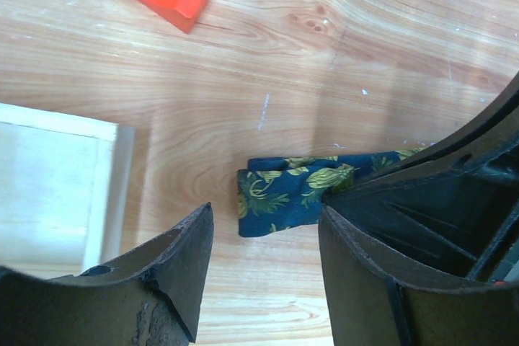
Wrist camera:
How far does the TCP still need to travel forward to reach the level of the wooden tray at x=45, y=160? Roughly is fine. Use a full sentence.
The forward offset of the wooden tray at x=45, y=160 from the gripper's fingertips along the gripper's pointing direction is 1 inch.
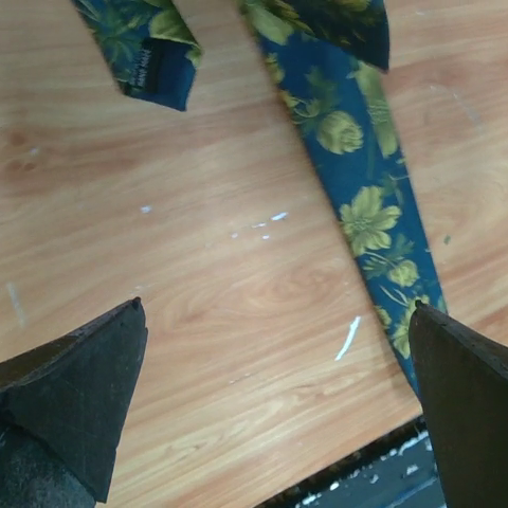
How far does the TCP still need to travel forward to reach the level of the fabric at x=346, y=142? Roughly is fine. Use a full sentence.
The forward offset of the fabric at x=346, y=142 from the gripper's fingertips along the gripper's pointing direction is 4 inches.
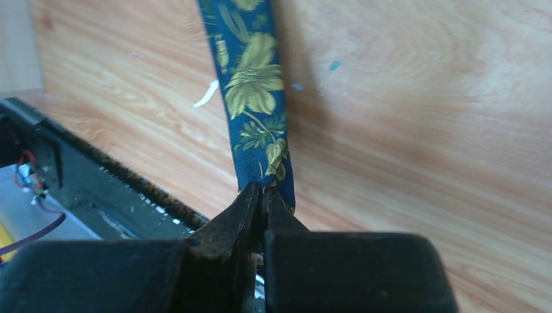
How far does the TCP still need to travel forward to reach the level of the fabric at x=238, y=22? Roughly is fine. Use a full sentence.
The forward offset of the fabric at x=238, y=22 from the gripper's fingertips along the gripper's pointing direction is 3 inches.
